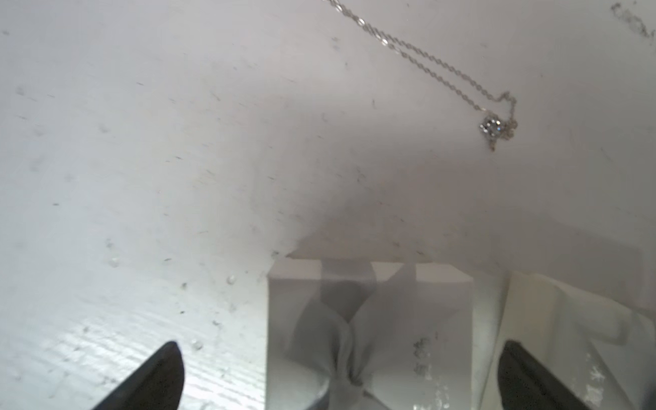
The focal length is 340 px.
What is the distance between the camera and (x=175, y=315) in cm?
15.6

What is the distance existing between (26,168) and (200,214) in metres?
0.076

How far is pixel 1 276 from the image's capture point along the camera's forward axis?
153mm

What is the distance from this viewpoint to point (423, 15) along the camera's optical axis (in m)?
0.156

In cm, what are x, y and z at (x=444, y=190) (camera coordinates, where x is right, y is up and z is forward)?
(5.6, 0.7, 15.9)

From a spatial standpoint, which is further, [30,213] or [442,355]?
[30,213]

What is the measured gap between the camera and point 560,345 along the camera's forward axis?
0.409 ft

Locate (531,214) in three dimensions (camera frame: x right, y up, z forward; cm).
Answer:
(9.9, -0.4, 16.1)

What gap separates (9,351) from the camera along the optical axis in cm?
15.4

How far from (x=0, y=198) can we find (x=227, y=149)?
9.7cm

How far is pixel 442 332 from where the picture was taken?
0.122 meters

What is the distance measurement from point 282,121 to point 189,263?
0.072 metres

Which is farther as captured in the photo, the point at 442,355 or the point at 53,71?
the point at 53,71

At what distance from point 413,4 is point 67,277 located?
0.638 feet

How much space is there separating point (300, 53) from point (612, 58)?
0.159 metres

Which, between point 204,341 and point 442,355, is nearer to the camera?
point 442,355

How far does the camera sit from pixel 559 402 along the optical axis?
0.245 ft

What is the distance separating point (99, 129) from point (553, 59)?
0.218m

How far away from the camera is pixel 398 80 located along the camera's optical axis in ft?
0.513

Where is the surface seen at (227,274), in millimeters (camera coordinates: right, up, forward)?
(-44, -28, 157)

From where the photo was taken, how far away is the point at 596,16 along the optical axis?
0.159 meters
